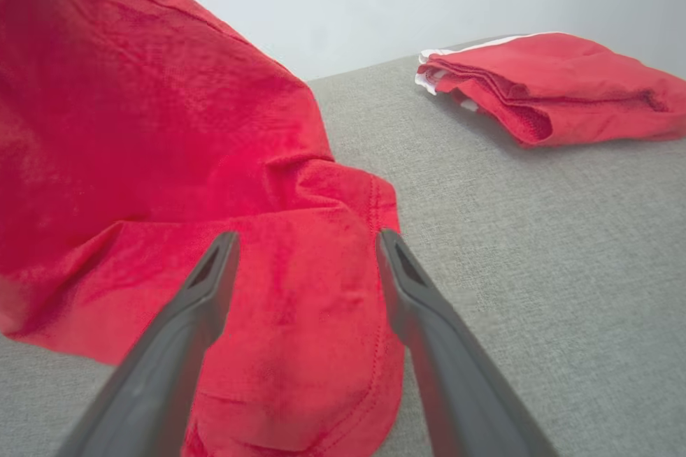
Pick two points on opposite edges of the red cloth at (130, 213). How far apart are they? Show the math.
Physical span ≈ 22.9 cm
Edges: (39, 345), (248, 44)
Span in pixels = √((248 - 39)² + (345 - 44)²) = 366 px
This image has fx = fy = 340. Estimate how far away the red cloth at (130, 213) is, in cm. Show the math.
Distance from the camera = focal length · physical span / span in pixels = 340 · 22.9 / 366 = 21.3 cm
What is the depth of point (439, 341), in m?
0.072
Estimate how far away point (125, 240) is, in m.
0.224
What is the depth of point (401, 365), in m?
0.156
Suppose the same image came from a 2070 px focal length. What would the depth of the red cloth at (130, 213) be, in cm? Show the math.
Distance from the camera = focal length · physical span / span in pixels = 2070 · 22.9 / 366 = 129.5 cm
